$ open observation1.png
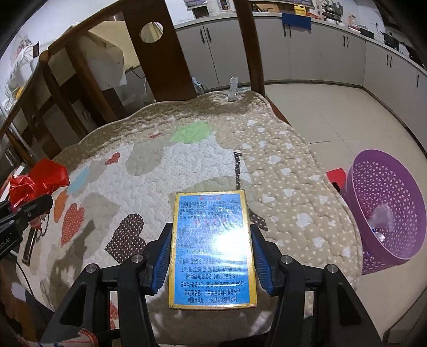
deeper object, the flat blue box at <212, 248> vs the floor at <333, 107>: The floor.
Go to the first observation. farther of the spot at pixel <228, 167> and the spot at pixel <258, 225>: The spot at pixel <228, 167>.
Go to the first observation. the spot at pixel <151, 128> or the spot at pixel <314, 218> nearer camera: The spot at pixel <314, 218>.
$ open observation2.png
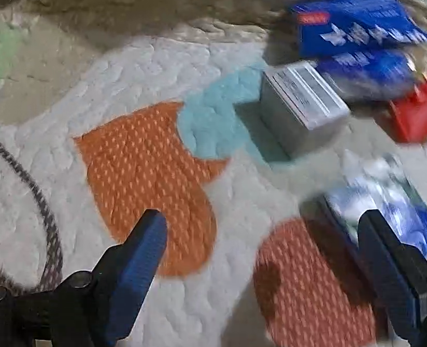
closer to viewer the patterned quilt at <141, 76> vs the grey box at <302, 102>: The grey box.
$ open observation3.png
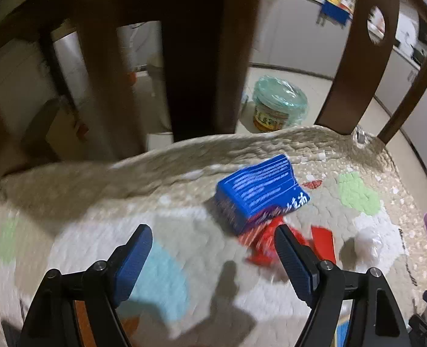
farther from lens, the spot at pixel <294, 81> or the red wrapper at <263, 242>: The spot at pixel <294, 81>.
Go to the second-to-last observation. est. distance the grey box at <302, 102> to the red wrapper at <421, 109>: 102 millimetres.
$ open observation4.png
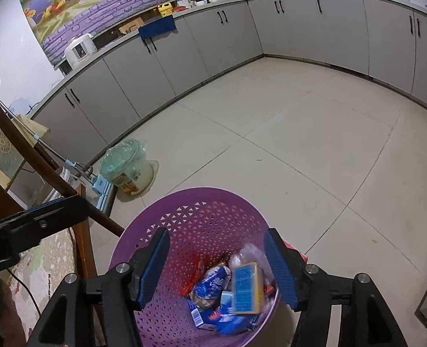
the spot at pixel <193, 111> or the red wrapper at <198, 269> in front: The red wrapper at <198, 269>.
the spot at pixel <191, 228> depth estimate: 295 millimetres.
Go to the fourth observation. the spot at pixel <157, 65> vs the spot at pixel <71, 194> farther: The spot at pixel <157, 65>.
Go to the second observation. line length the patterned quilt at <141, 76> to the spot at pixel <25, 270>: 163 millimetres.
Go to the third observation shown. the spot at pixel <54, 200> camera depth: 174 millimetres.
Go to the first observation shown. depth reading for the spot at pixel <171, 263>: 91 millimetres.
